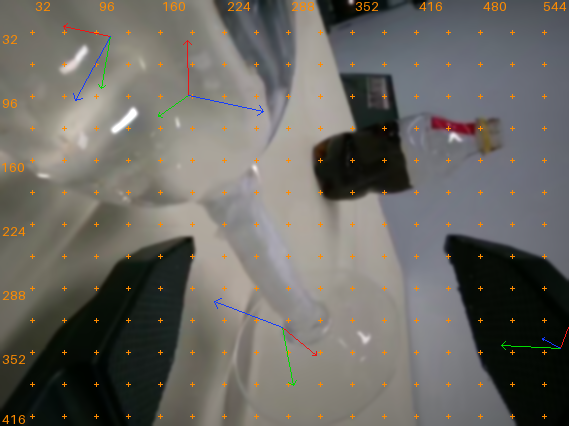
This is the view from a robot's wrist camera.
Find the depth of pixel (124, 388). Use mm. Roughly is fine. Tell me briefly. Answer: Maybe 61 mm.
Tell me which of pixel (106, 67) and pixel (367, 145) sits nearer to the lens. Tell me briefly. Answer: Should be pixel (106, 67).
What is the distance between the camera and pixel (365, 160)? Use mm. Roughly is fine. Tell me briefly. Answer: Estimated at 324 mm.
